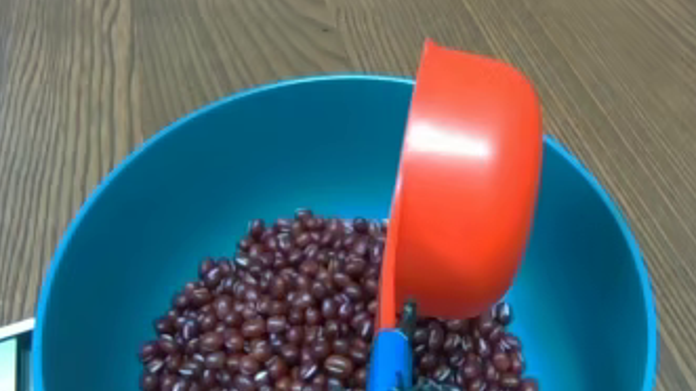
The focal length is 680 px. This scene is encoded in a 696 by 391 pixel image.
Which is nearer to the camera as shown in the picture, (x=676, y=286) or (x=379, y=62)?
(x=676, y=286)

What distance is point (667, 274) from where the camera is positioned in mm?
312

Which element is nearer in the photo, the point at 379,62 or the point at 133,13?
the point at 379,62

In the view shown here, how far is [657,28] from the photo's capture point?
0.44 m

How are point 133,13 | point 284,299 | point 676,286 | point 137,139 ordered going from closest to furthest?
point 284,299
point 676,286
point 137,139
point 133,13

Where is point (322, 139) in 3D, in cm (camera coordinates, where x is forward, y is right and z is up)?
(25.6, -0.9, 2.1)

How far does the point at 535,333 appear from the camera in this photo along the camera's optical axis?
0.786ft

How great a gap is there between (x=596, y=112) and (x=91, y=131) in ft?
0.91

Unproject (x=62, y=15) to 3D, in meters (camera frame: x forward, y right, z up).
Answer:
(0.436, -0.175, 0.111)

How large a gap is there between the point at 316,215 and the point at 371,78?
0.06 metres

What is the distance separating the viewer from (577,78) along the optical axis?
1.321 ft

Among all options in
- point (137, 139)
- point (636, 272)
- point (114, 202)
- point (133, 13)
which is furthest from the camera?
point (133, 13)

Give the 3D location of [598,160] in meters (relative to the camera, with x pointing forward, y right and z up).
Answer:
(0.360, 0.136, 0.019)

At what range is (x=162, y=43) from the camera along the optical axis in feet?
1.38

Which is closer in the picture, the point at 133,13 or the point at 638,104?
the point at 638,104

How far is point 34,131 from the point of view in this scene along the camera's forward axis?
372 millimetres

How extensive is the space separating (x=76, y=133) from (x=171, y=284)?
166 millimetres

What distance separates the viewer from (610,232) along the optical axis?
0.659 feet

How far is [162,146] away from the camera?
22.7cm

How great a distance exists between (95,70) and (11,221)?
0.11m

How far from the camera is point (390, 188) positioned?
0.876 feet

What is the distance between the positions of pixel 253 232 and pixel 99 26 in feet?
0.77

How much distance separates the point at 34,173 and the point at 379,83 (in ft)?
0.66
